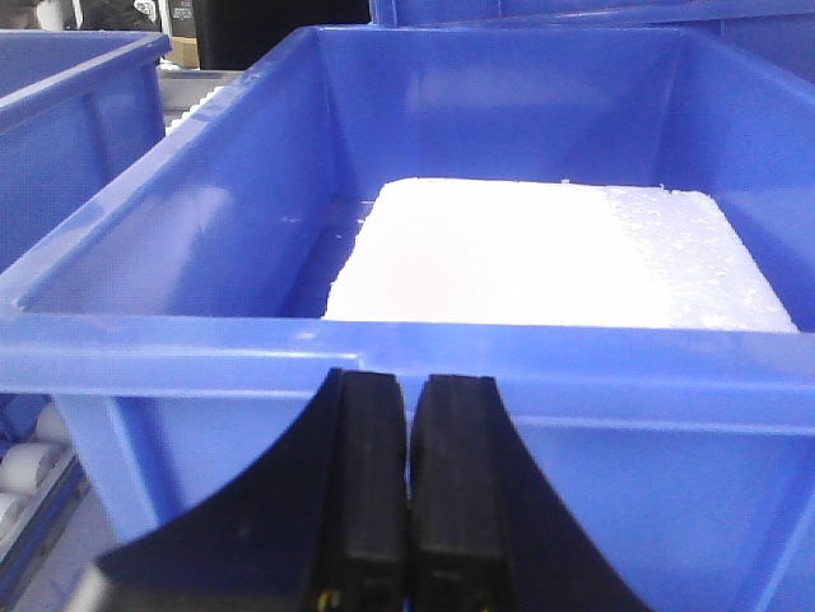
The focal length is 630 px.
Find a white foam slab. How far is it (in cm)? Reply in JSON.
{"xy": [548, 262], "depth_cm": 37.9}
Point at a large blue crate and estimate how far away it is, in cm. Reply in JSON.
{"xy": [419, 369], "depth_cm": 14.5}
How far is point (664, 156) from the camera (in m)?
0.56
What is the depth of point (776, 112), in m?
0.38
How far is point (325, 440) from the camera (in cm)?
9.4
